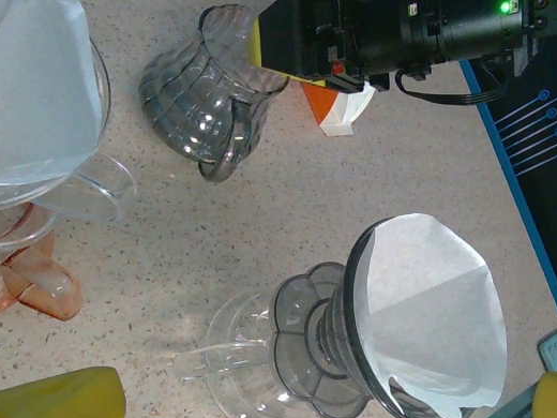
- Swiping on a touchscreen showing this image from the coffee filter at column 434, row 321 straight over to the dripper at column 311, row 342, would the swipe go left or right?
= left
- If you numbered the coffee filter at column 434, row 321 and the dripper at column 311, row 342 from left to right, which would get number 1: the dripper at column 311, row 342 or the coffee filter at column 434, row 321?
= the dripper
